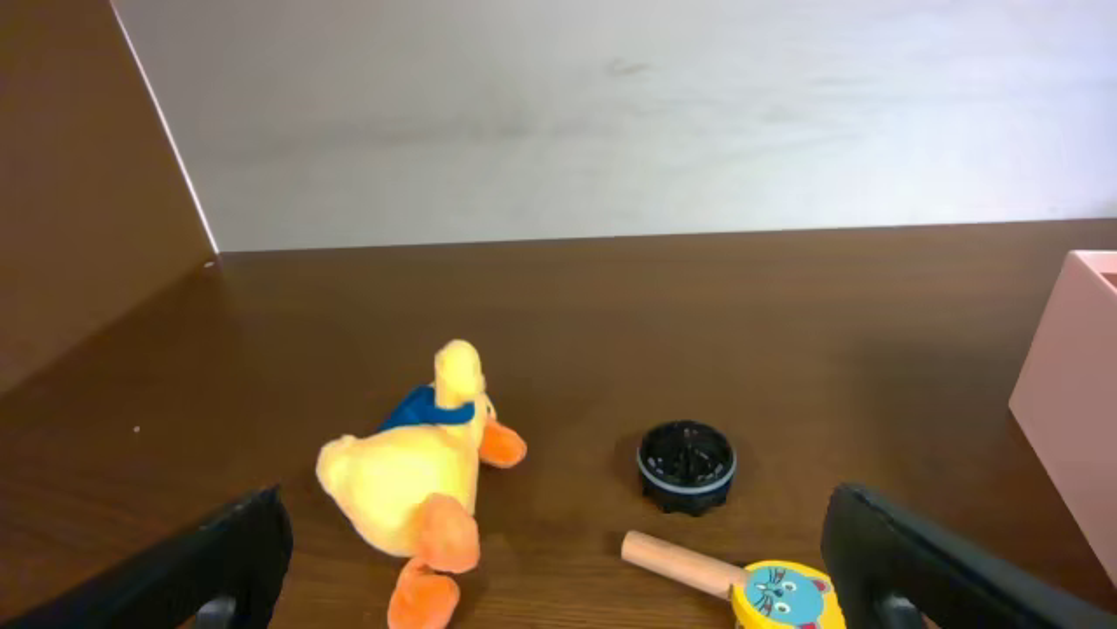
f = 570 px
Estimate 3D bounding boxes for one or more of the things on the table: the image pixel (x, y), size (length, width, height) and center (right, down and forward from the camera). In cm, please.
black round plastic container: [690, 467]; [5.0, 4.8, 2.2]; [6.9, 8.7, 31.0] cm

